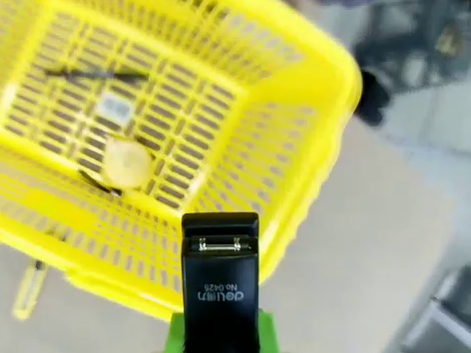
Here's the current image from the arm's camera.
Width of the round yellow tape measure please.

58 millimetres

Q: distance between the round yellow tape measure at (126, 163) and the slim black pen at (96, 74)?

114 millimetres

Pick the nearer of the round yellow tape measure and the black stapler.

the black stapler

